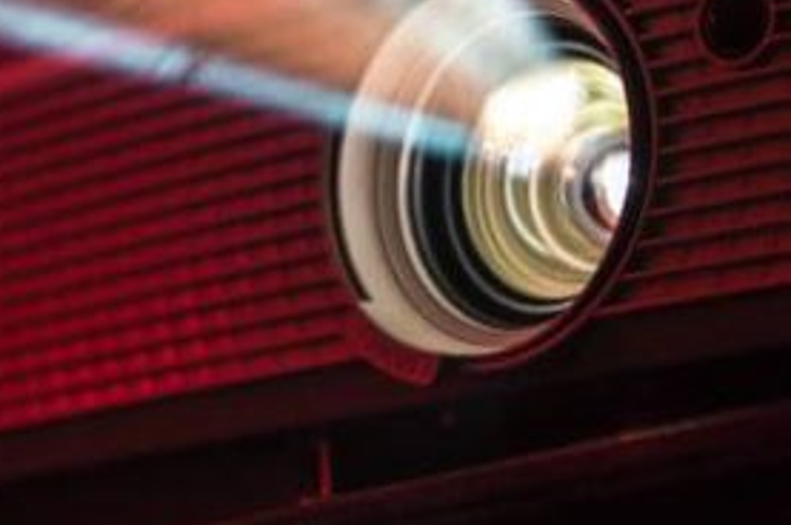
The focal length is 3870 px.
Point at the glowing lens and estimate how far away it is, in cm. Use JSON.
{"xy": [549, 178], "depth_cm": 75.6}
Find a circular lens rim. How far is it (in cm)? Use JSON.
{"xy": [389, 201], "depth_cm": 74.9}
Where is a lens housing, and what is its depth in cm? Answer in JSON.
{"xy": [486, 166], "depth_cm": 75.9}
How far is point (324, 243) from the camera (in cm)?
74.3
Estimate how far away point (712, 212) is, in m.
0.690
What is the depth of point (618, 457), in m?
0.615
